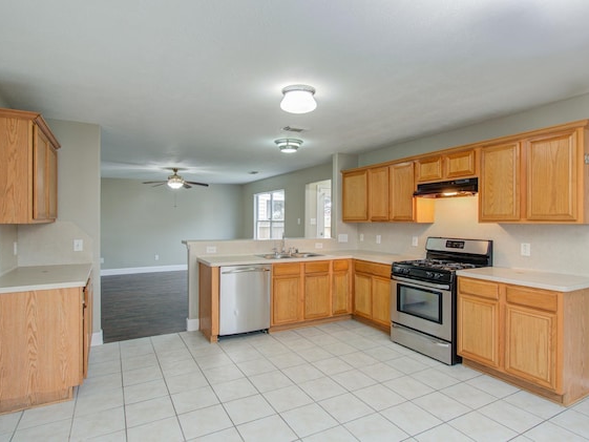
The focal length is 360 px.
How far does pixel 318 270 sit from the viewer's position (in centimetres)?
452

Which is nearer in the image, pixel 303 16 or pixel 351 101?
pixel 303 16

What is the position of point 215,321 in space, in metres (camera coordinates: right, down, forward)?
(-0.85, 1.09, 3.88)

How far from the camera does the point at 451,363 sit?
129 inches

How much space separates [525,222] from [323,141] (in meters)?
2.50

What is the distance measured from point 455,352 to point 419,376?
0.49m

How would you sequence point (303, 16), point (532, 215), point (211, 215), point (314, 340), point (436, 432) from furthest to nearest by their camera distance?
point (211, 215), point (314, 340), point (532, 215), point (436, 432), point (303, 16)

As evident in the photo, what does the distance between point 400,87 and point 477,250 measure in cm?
192

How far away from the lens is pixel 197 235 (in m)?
9.76

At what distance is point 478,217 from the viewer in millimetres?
3482

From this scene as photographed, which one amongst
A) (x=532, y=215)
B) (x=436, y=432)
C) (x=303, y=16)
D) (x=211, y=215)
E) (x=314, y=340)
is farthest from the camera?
(x=211, y=215)

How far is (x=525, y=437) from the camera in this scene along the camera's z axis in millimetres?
2202

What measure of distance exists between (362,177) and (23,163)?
148 inches

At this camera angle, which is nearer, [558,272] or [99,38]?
[99,38]

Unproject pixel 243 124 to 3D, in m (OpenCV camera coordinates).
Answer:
(-0.56, -1.05, 3.88)

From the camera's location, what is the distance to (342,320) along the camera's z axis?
475 centimetres

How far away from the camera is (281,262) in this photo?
428cm

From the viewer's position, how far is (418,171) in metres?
4.09

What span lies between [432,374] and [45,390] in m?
3.03

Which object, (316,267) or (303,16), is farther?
(316,267)

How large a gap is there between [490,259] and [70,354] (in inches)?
148

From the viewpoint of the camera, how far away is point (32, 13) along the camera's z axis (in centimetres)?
181

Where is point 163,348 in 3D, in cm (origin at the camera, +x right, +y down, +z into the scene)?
(-138, 134, 376)
